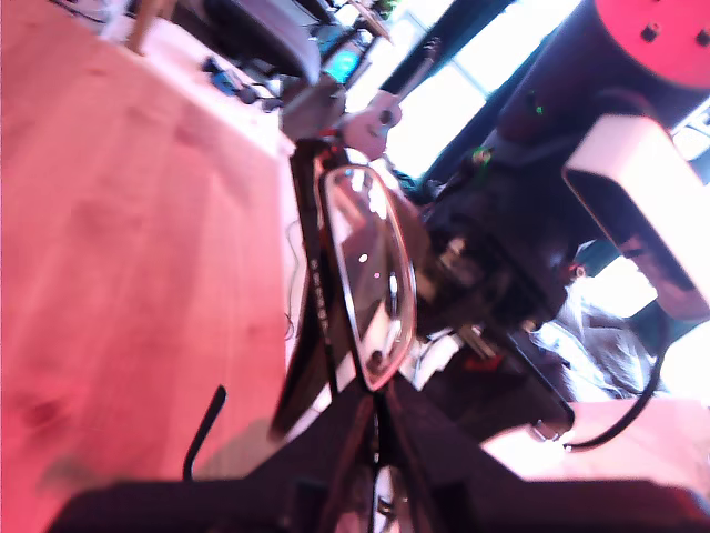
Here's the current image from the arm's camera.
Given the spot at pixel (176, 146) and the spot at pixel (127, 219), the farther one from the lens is the spot at pixel (176, 146).
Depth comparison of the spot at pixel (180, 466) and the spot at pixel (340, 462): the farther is the spot at pixel (180, 466).
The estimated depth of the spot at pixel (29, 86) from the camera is 375mm.
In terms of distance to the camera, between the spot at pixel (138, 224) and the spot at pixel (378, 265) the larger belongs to the spot at pixel (138, 224).
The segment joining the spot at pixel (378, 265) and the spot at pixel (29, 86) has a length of 387mm.
